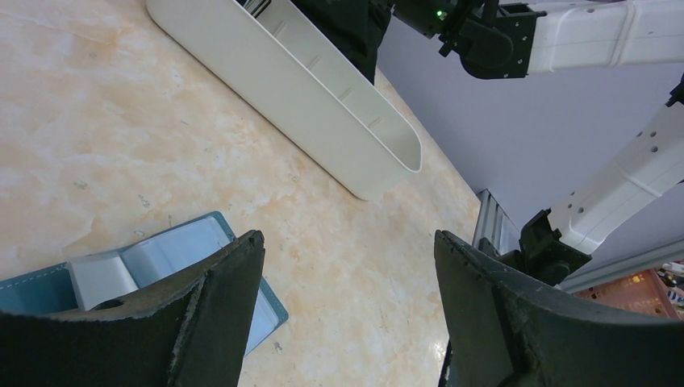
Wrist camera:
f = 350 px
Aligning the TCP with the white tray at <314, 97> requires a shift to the left.
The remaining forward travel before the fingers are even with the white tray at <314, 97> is 22.2 centimetres.
